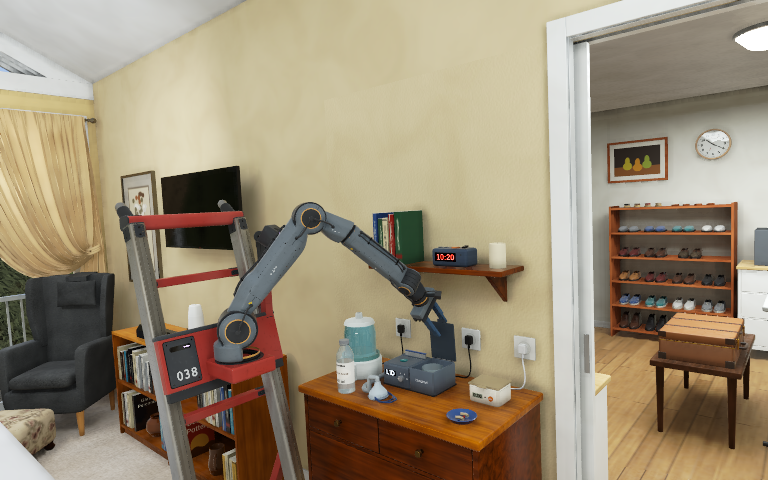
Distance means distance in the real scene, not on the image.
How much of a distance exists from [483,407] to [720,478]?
6.183 ft

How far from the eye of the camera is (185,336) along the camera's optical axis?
155.2 centimetres

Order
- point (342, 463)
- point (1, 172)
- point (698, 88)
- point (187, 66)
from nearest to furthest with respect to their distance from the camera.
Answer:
point (342, 463), point (187, 66), point (1, 172), point (698, 88)

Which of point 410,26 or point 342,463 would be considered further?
point 410,26

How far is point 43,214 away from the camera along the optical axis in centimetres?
395.4

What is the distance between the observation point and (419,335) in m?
2.154

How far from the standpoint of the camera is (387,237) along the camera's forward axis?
79.36 inches

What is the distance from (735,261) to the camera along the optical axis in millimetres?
4694

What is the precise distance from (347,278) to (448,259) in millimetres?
718

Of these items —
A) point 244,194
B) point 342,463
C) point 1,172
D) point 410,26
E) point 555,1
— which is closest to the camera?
point 555,1

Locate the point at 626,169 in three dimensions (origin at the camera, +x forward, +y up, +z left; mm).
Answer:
(5415, 781, -2687)

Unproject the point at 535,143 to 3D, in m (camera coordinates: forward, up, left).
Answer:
(1.738, 0.343, -0.539)

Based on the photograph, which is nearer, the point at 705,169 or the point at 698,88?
the point at 698,88

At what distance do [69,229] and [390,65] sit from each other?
11.149 ft

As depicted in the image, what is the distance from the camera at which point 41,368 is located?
3612mm

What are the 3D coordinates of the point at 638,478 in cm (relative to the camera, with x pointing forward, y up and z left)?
(265.9, -129.8, -138.5)

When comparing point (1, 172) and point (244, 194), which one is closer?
point (244, 194)

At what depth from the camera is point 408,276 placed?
1.718m

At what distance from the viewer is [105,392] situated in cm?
373.9

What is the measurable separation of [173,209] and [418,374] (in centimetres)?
219.9

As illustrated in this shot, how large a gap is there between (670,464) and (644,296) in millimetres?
2990

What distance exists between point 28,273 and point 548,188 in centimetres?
410.0

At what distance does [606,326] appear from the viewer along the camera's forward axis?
224.28 inches
